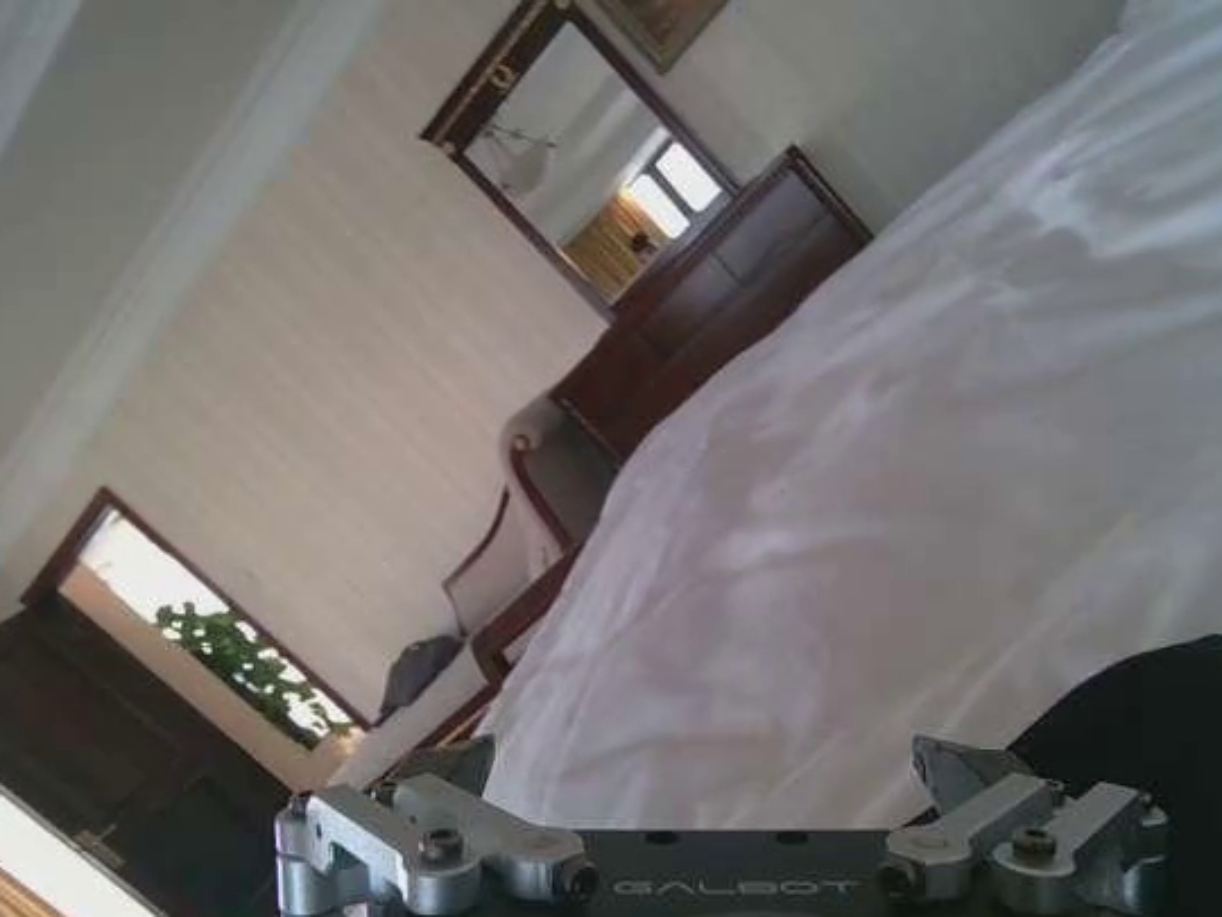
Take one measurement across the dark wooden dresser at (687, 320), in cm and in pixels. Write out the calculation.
Actual size ≈ 113.1 cm
Edge pixels: (577, 418), (832, 193)
Size in the image = √((832 - 577)² + (418 - 193)²) = 340 px
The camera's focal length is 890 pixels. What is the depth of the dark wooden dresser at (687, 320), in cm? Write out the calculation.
Distance from the camera = focal length · actual size / size in the image = 890 · 113.1 / 340 = 296.1 cm
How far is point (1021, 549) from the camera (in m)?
0.34
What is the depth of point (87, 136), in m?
2.81
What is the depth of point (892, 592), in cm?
38.3
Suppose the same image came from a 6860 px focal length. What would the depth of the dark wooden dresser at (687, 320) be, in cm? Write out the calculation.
Distance from the camera = focal length · actual size / size in the image = 6860 · 113.1 / 340 = 2282.0 cm
